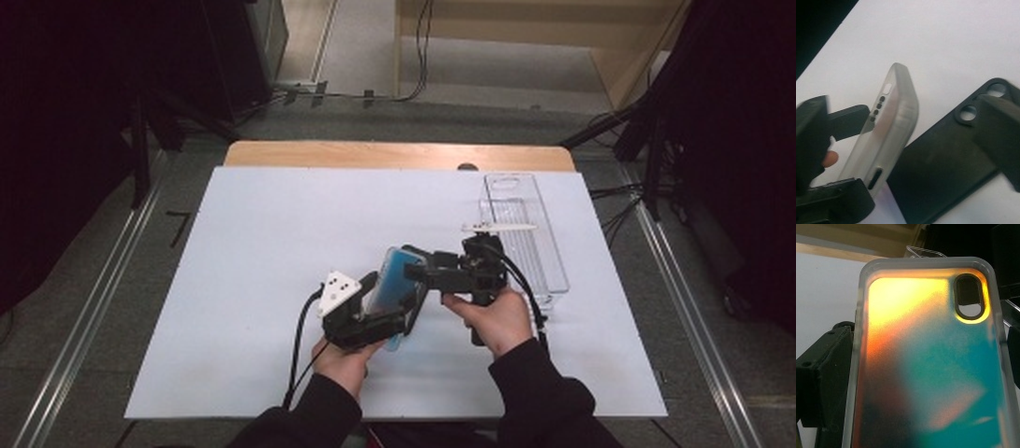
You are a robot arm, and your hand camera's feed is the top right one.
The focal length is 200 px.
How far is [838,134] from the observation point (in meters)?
0.167

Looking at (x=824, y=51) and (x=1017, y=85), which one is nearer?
(x=1017, y=85)

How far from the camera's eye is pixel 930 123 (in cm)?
24.0

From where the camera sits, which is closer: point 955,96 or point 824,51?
point 955,96

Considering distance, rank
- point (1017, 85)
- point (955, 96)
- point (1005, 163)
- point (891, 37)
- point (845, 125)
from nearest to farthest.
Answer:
point (1005, 163), point (845, 125), point (1017, 85), point (955, 96), point (891, 37)

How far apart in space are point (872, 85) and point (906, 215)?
0.200 metres

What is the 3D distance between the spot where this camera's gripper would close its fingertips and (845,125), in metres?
0.072

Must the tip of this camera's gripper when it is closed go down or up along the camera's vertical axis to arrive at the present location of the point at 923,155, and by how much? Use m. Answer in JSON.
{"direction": "down", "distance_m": 0.039}

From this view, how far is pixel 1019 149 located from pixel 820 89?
0.376 m

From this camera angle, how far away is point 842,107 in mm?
328

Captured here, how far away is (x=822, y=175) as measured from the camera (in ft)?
0.896

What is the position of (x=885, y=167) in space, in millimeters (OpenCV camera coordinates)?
(-11, 26, 96)

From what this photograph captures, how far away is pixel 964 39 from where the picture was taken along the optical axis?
0.283 m

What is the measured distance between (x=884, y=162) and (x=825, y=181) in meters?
0.212

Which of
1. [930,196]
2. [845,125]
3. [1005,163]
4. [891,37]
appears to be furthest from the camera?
[891,37]

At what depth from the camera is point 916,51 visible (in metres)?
0.314

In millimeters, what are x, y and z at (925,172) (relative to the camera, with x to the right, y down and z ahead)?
(17, 60, 203)

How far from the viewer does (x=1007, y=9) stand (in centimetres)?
27.5

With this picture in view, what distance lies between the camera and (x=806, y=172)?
0.078 metres

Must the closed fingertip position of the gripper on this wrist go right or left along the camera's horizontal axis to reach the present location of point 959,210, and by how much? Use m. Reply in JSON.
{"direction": "right", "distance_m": 0.048}

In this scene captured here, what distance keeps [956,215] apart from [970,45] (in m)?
0.204

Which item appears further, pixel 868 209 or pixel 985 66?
pixel 985 66

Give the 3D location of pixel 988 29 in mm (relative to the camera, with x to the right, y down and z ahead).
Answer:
(104, -107, 273)

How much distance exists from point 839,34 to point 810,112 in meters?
0.441

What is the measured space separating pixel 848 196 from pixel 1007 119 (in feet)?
0.246

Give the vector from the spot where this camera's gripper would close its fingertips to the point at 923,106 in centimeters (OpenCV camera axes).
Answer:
(2.1, -1.3, 14.4)

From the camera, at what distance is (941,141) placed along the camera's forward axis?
8.36 inches
